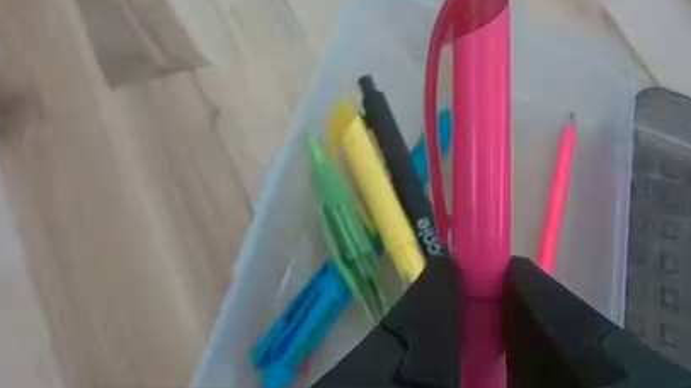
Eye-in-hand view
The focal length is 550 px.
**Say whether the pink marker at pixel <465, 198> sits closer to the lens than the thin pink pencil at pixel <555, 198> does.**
yes

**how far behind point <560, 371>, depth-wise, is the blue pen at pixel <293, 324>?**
~13.1 centimetres

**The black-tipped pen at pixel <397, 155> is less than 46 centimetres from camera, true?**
yes

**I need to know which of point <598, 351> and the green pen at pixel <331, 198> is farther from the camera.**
the green pen at pixel <331, 198>

